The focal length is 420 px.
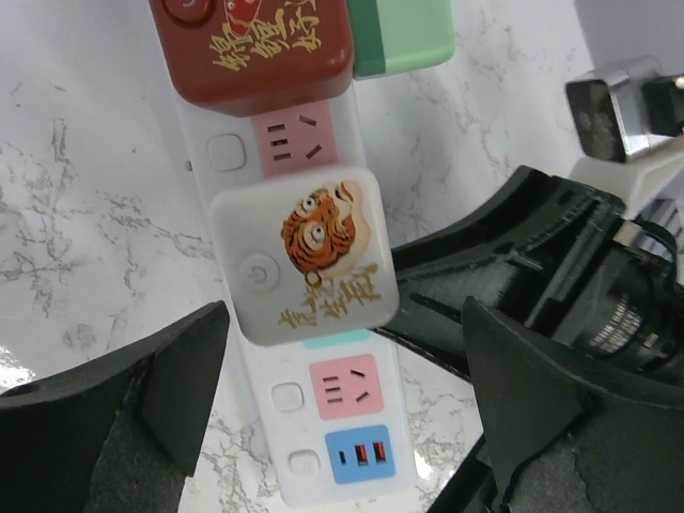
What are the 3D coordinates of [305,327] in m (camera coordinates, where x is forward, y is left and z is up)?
(0.143, 0.015, -0.024)

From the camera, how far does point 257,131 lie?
15.8cm

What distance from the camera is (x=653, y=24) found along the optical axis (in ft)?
1.26

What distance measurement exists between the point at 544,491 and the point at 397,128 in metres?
0.23

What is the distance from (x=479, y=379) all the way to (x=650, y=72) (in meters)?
0.15

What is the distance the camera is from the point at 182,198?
210 mm

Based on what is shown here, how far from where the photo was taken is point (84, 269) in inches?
7.55

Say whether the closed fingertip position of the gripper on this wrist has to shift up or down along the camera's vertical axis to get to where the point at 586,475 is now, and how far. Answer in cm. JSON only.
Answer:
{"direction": "down", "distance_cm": 1.9}

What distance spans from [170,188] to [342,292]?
0.12 meters

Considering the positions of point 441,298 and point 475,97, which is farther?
point 475,97

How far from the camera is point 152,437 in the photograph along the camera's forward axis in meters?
0.09

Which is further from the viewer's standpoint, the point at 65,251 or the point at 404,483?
the point at 404,483

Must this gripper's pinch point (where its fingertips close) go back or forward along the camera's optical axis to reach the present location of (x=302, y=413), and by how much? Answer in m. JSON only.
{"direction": "forward", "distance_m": 0.071}

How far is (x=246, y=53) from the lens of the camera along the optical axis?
11.8 cm

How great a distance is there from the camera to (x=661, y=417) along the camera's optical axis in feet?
0.18

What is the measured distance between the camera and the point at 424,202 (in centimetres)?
29.3

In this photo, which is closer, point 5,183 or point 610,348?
point 5,183

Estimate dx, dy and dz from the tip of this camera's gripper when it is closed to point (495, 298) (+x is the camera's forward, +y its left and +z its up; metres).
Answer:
(0.044, -0.070, 0.000)

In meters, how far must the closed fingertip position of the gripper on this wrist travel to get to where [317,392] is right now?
0.09

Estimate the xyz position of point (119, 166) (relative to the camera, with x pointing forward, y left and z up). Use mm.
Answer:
(194, 107, 43)

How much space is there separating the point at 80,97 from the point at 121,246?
0.222 feet

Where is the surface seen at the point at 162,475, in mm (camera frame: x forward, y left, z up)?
(98, 44, -51)

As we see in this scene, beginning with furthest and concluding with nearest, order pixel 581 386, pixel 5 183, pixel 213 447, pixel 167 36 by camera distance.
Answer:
pixel 213 447 > pixel 5 183 > pixel 167 36 > pixel 581 386

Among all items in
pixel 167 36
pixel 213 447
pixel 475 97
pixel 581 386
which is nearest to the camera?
pixel 581 386

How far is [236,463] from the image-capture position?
0.24 m

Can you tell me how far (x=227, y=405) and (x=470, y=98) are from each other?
0.865 ft

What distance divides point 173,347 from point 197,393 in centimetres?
2.3
